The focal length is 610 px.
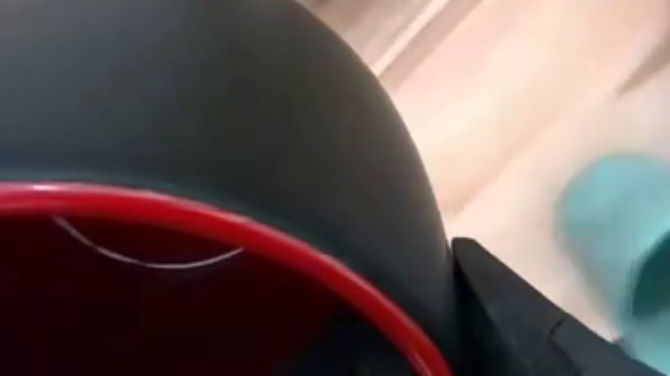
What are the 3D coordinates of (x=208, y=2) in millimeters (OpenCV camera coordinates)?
(-17, -26, 84)

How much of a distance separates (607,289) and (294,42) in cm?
23.9

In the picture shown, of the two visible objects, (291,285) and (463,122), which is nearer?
(291,285)

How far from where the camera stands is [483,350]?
0.074 metres

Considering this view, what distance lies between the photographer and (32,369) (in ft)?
0.434

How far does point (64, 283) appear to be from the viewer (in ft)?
0.460

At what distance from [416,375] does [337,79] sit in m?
0.043

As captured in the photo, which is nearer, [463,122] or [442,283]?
[442,283]

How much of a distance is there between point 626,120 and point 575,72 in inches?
1.69

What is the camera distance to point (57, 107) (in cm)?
6.3

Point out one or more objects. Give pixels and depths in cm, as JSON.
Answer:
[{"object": "dark mug", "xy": [135, 64], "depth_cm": 7.0}]

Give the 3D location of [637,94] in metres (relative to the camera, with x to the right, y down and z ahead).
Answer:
(0.168, -0.052, 0.323)

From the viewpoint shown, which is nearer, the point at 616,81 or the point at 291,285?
the point at 291,285

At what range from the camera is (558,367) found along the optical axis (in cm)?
6.1

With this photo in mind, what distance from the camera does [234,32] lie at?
8.1cm

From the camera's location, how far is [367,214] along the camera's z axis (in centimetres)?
7.1

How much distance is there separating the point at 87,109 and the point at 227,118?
1.4 cm

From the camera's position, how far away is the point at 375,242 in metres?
0.068
